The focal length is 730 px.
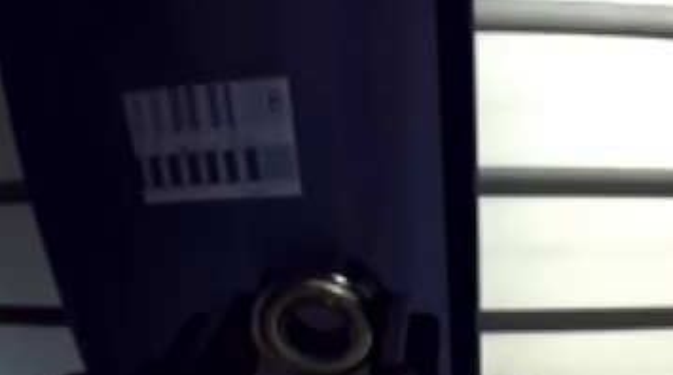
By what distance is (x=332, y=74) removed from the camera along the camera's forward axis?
7.80 inches

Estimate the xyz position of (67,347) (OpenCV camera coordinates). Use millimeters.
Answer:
(-102, 57, 255)

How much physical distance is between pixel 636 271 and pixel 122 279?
168 millimetres

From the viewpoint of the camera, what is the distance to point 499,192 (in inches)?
8.52

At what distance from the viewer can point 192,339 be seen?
0.531 ft

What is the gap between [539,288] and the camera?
0.737 feet

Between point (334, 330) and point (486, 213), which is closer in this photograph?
point (334, 330)

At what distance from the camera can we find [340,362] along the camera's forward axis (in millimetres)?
177

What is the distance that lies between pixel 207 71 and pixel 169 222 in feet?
0.165

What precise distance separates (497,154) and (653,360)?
0.098 meters

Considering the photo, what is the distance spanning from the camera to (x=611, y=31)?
192mm

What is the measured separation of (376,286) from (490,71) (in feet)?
0.230

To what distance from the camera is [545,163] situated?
0.679ft

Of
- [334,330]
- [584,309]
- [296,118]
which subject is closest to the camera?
[334,330]

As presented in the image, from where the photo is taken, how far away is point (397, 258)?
0.219 m

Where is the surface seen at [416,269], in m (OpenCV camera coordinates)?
(0.024, 0.025, 0.219)

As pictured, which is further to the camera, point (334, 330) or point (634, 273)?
point (634, 273)

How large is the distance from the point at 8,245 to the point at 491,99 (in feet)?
0.567

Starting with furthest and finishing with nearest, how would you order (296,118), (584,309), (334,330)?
(584,309), (296,118), (334,330)

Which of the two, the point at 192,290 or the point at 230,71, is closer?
the point at 230,71

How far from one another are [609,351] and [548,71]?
0.102 metres

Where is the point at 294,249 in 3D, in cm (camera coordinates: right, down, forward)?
(-1.3, 1.9, 22.1)

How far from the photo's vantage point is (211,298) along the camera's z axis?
0.760ft
